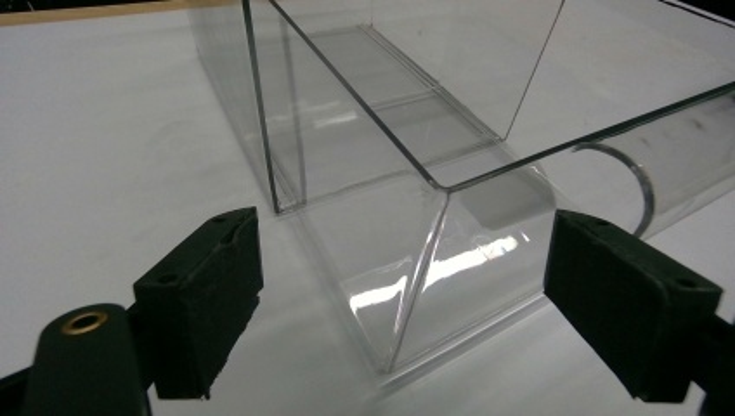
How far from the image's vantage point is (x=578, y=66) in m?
0.34

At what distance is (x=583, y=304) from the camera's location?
83 mm

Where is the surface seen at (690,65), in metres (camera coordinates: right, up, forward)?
(0.312, 0.139, 0.361)

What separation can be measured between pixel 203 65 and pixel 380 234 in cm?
20.3

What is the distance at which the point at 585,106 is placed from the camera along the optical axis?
29.1 cm

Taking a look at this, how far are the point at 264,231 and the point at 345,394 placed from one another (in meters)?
0.09

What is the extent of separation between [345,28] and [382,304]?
27.9 centimetres

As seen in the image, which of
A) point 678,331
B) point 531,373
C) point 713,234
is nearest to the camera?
point 678,331

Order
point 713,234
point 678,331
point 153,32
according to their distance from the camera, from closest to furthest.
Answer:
point 678,331
point 713,234
point 153,32

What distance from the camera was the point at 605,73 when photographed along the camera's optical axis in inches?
13.15

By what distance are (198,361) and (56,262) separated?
0.15 metres

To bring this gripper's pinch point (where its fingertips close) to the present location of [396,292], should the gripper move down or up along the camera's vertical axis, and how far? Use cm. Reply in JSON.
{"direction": "down", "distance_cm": 3.0}

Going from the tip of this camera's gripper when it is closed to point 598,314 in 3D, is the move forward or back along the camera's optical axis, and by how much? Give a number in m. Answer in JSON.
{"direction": "back", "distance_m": 0.035}

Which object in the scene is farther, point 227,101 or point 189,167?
point 227,101

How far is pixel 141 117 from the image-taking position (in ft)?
0.79

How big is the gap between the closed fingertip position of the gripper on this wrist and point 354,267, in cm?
6.9

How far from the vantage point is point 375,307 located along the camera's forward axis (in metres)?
0.16

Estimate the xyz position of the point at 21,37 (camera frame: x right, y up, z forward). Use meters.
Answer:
(-0.274, 0.136, 0.297)

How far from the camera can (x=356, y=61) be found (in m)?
0.31

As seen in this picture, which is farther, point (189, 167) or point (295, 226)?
point (189, 167)

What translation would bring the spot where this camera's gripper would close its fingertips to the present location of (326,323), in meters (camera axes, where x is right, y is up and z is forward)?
(-0.027, -0.041, 0.044)

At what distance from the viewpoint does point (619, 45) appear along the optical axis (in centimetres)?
37.8

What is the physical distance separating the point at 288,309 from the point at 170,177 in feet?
0.35

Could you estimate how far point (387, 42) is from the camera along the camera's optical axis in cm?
33.8

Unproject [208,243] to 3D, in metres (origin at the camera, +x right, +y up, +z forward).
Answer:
(-0.033, -0.007, 0.079)

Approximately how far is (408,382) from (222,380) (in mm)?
70

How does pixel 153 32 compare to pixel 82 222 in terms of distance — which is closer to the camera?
pixel 82 222
